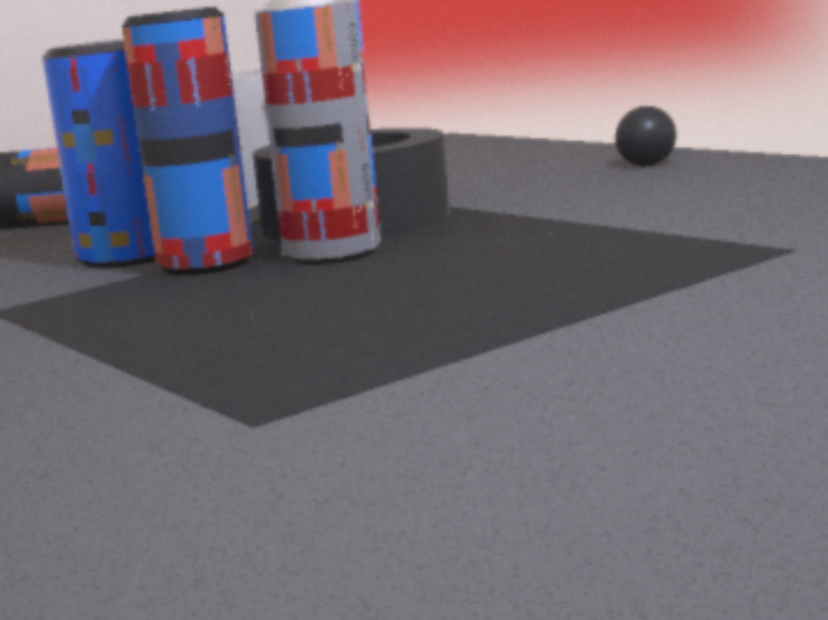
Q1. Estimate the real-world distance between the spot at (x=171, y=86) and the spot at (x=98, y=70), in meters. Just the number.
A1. 0.062

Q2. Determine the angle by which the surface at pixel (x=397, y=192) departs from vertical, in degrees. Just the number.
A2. 0

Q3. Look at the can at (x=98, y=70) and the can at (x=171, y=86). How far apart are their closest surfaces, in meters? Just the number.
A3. 0.010

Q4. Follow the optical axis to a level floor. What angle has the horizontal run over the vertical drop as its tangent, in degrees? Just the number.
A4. 75

